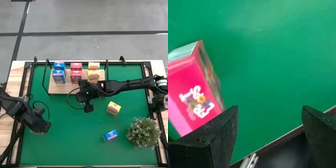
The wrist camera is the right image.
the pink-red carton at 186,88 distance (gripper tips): 2.8 in.
